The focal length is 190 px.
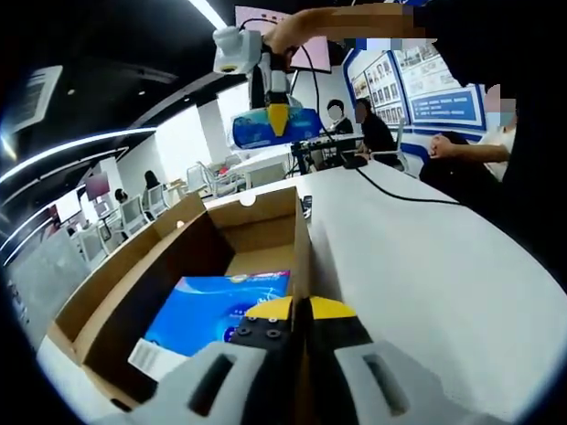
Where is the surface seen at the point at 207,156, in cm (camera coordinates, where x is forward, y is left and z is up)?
(407.1, 176.7, 127.8)

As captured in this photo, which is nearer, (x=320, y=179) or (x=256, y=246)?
(x=256, y=246)

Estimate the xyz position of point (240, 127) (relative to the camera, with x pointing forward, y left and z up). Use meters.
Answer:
(0.234, 0.057, 0.112)

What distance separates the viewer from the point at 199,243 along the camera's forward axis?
0.867 ft

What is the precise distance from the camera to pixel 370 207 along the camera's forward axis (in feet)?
1.18

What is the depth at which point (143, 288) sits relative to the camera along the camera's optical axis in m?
0.15

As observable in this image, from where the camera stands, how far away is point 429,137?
2.23 meters

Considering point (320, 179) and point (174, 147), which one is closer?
point (320, 179)

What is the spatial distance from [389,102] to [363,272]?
13.946 ft

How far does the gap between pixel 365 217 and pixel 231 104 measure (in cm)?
416.9

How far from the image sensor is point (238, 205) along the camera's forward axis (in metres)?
0.29

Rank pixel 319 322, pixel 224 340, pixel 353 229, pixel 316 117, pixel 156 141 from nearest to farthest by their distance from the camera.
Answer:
pixel 319 322
pixel 224 340
pixel 316 117
pixel 353 229
pixel 156 141

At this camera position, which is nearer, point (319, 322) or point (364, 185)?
point (319, 322)

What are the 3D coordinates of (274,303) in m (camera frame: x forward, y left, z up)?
(0.100, 0.005, -0.051)

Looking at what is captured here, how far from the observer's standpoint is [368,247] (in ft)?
0.83

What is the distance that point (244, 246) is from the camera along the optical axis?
1.062ft

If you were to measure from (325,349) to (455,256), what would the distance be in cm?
22.9

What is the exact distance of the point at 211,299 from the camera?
151 millimetres

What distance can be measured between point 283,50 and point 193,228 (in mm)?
287

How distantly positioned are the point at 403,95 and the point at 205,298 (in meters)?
3.85

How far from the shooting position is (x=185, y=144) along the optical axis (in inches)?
154.30

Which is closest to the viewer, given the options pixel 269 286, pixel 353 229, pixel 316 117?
pixel 269 286

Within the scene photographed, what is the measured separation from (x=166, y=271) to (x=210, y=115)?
4371 mm
